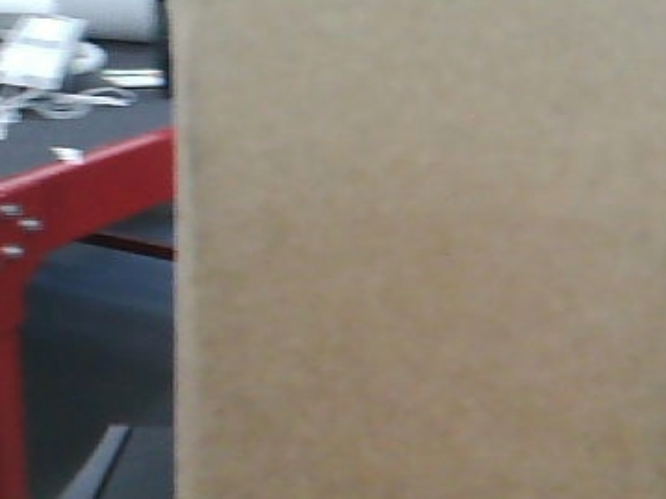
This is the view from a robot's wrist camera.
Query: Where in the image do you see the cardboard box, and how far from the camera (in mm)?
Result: (435, 190), 89 millimetres
